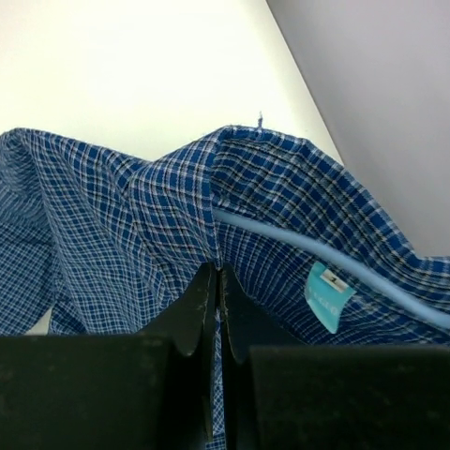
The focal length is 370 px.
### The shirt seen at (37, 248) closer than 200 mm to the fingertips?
No.

